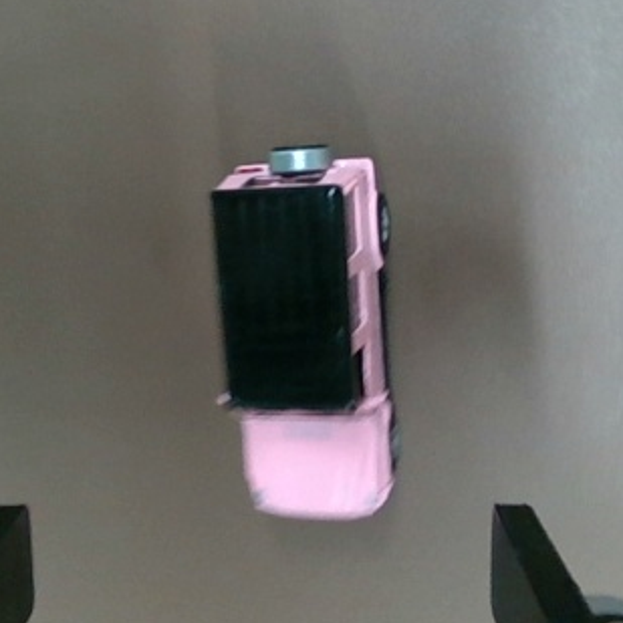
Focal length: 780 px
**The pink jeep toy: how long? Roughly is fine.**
11 centimetres

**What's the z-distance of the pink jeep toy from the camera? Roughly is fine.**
21 centimetres

